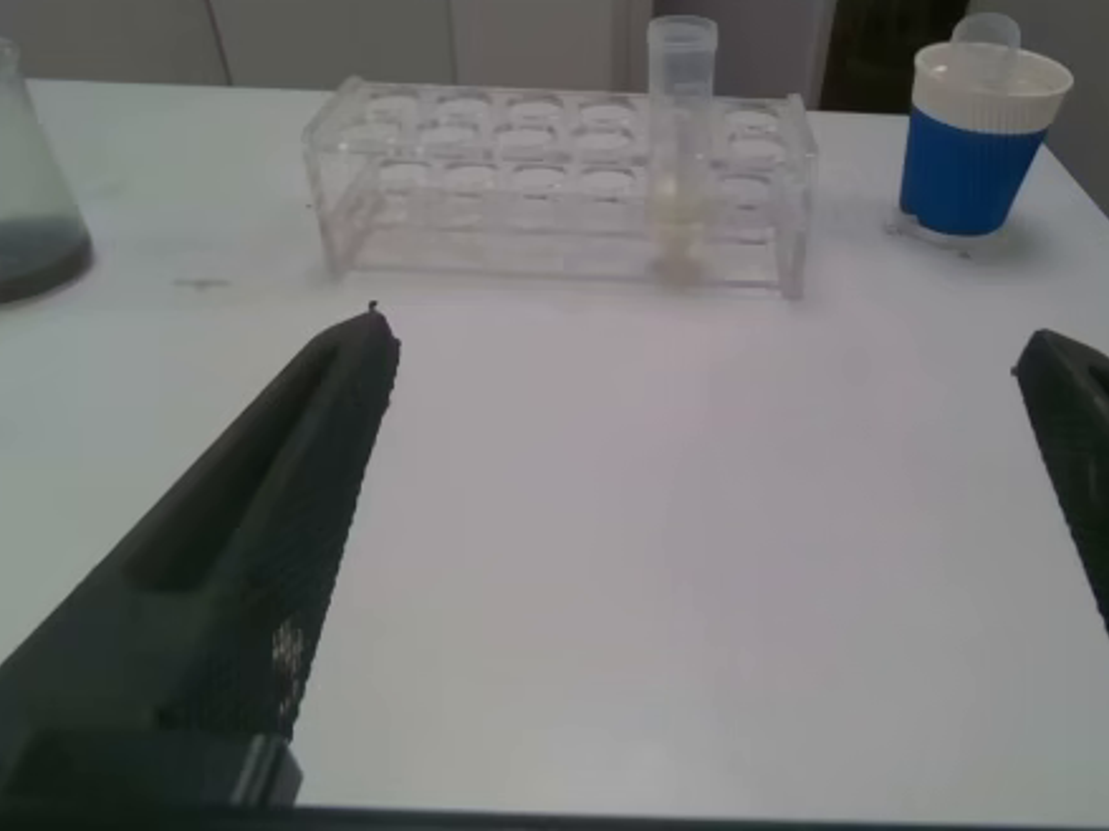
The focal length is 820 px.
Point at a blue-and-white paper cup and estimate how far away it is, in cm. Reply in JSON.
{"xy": [978, 122], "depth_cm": 40.7}
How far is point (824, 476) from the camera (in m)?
0.320
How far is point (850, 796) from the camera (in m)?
0.228
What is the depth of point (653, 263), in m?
0.421
